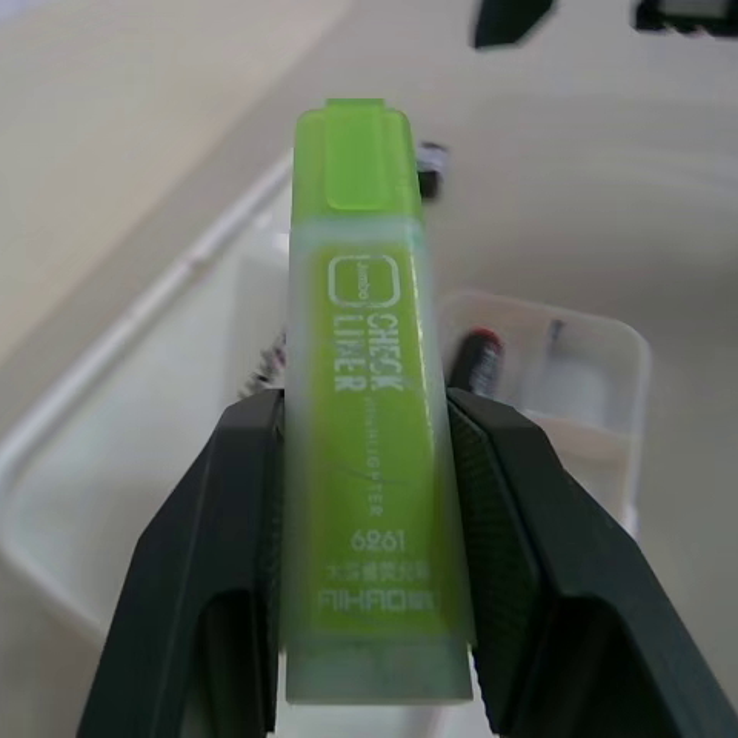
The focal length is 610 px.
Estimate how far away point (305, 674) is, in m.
0.074
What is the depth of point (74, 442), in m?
0.137
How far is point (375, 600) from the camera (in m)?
0.074
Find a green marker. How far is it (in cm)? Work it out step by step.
Location: (371, 432)
Edges: (286, 402), (446, 402)
Span in the image = 446 - 286 = 160 px
True span ≈ 2.3 cm
Distance from the camera = focal length * true span / span in the image = 610 * 2.3 / 160 = 8.8 cm
